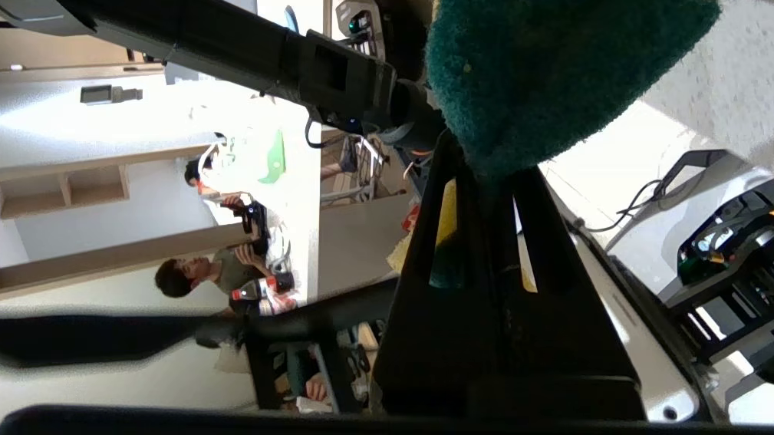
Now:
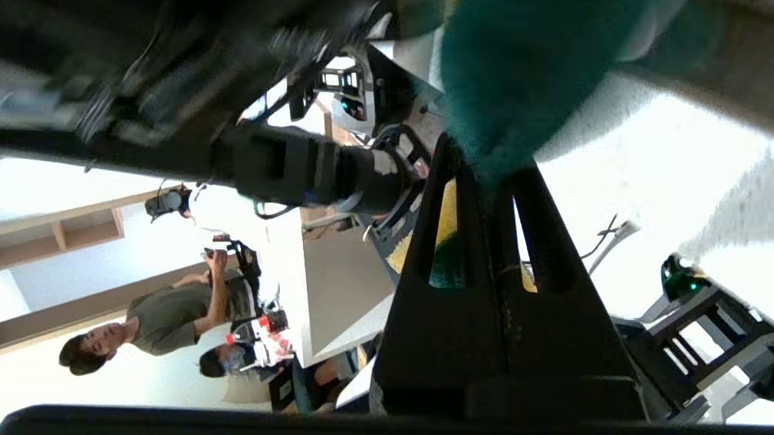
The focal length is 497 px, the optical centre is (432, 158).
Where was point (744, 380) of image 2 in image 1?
[750, 367]
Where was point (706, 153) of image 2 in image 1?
out of view
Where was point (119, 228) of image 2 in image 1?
[124, 190]
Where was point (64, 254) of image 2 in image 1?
[69, 209]
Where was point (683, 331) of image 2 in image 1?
[698, 308]
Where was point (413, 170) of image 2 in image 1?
hidden
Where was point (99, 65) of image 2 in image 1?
out of view
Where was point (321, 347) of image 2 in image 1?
hidden
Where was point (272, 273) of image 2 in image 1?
[283, 234]
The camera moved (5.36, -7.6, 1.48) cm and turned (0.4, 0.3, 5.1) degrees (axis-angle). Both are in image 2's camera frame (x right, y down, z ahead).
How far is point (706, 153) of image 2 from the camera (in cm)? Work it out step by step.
In image 1: out of view, so can't triangulate
Depth by eye ≈ 28.4 cm
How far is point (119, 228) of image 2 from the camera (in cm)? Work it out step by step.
In image 1: (124, 190)
Lens distortion: small
Corrected for the turn = (124, 190) rotated by (-0.4, -0.3, -5.1) degrees = (124, 221)
Parallax in y = 221 - 228 = -7 px, too small to triangulate
Depth by eye ≈ 475.8 cm
